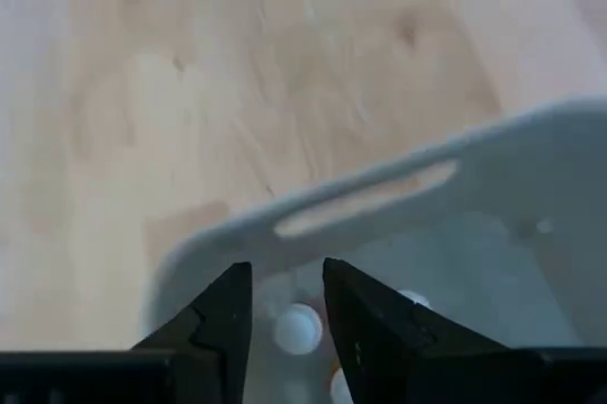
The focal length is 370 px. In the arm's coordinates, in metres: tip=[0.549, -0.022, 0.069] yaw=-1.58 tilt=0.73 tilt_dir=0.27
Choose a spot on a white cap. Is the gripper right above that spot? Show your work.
White cap: at (296, 329)
Spot straight below the gripper: (305, 291)
Gap right in the image ≈ -0.005 m
Gap up in the image ≈ -0.016 m
Image right, in the arm's axes = (cos(yaw), sin(yaw)) = (cos(-1.58), sin(-1.58)) = (-0.009, -1.000)
Image up, in the arm's axes = (-sin(yaw), cos(yaw)) = (1.000, -0.009)
Move = gap right * image right + gap up * image up = -0.005 * (-0.009, -1.000) + (-0.016) * (1.000, -0.009) = (-0.016, 0.005) m
Goal = tip + move = (0.549, -0.022) + (-0.016, 0.005) = (0.533, -0.017) m
Length of the move = sqrt((-0.016)^2 + 0.005^2) = 0.017 m
Lined up (within 0.02 m)? 0.017 < 0.02, so yes
